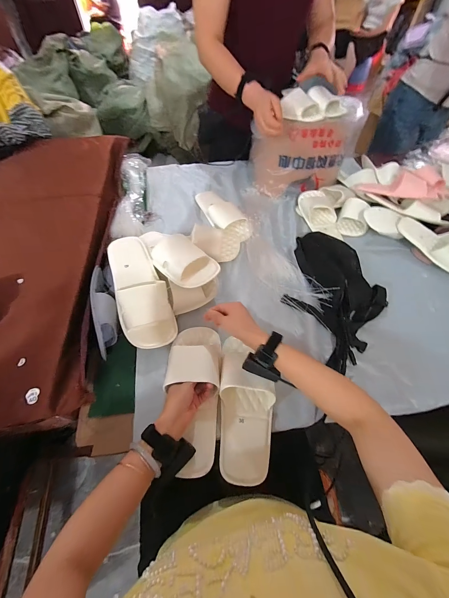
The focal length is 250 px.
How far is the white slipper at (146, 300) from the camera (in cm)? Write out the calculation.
Opposite edges: (123, 237), (155, 348)
Real size parallel to the image plane ≈ 25.9 cm
Size in pixels = √((155 − 123)² + (348 − 237)²) = 116 px
Depth = focal length × real size ÷ size in pixels = 250 × 25.9 ÷ 116 = 55.8 cm
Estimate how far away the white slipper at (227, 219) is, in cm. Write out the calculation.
Opposite edges: (195, 199), (252, 232)
Real size parallel to the image plane ≈ 20.9 cm
Size in pixels = √((252 − 195)² + (232 − 199)²) = 66 px
Depth = focal length × real size ÷ size in pixels = 250 × 20.9 ÷ 66 = 79.2 cm
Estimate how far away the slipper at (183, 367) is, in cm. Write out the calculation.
Opposite edges: (196, 327), (186, 479)
Real size parallel to the image plane ≈ 30.4 cm
Size in pixels = √((196 − 186)² + (479 − 327)²) = 152 px
Depth = focal length × real size ÷ size in pixels = 250 × 30.4 ÷ 152 = 50.0 cm
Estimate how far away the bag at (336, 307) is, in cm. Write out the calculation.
Opposite edges: (294, 252), (367, 344)
Real size parallel to the image plane ≈ 28.4 cm
Size in pixels = √((367 − 294)² + (344 − 252)²) = 117 px
Depth = focal length × real size ÷ size in pixels = 250 × 28.4 ÷ 117 = 60.7 cm
